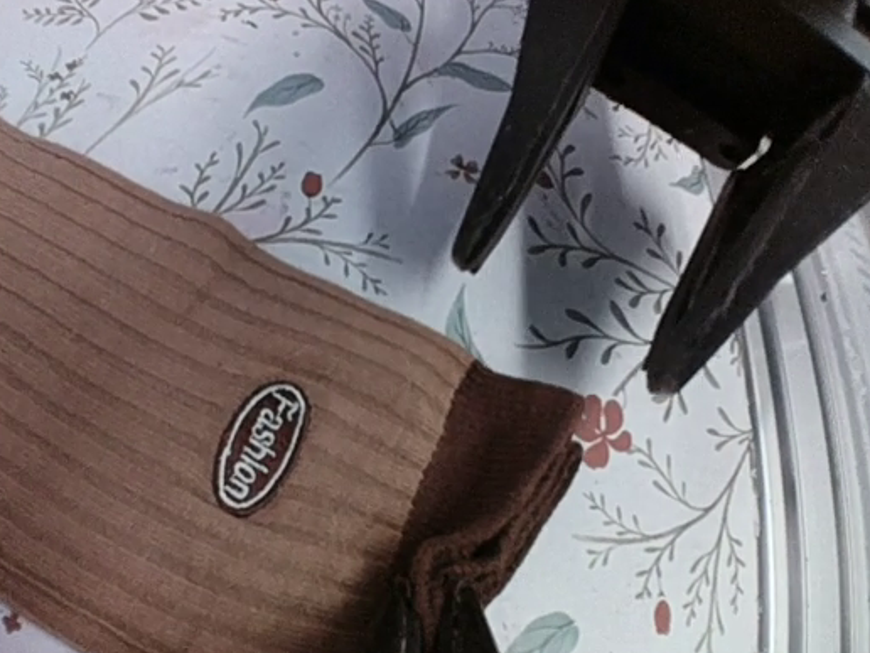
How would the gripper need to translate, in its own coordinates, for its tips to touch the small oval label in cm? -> left: 3.1 cm; up: 2.3 cm; forward: 2.0 cm
